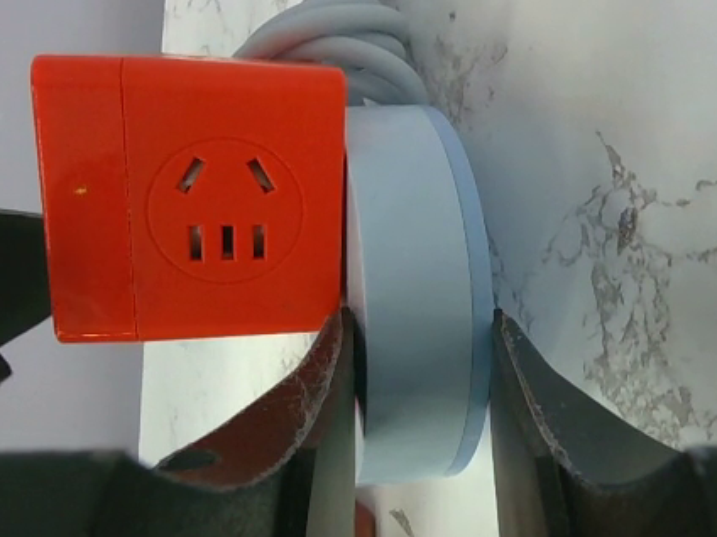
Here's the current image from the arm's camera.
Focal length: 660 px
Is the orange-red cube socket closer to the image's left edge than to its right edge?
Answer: yes
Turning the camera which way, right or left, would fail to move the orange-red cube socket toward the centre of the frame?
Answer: right
